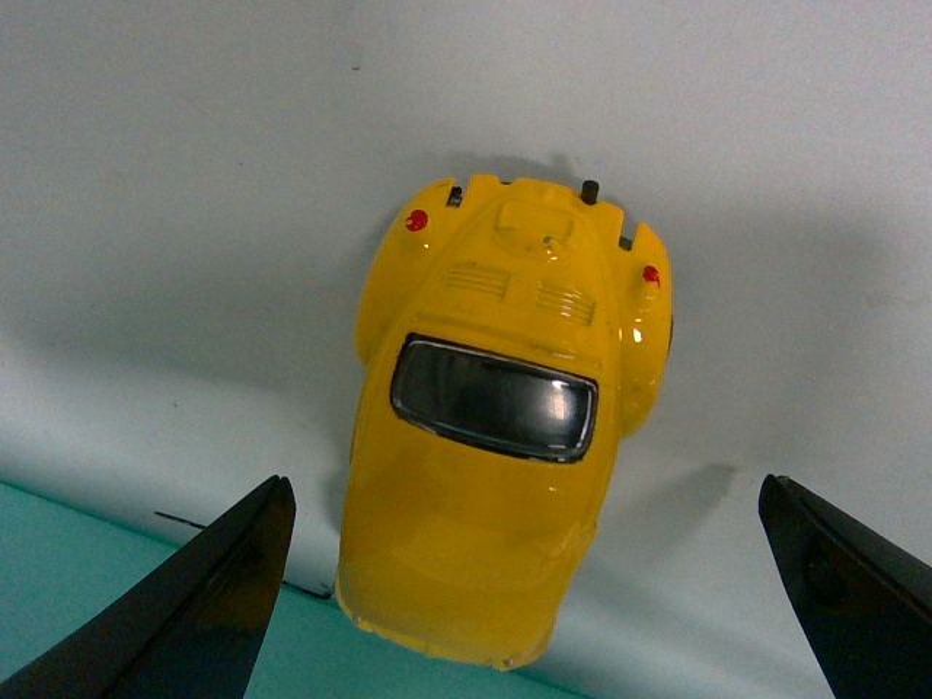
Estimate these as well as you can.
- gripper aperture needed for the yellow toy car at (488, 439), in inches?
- Roughly 1.4 in.
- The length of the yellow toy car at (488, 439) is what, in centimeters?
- Around 7.4 cm, longest side.
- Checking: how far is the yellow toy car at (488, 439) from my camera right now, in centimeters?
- Depth: 7.5 cm.
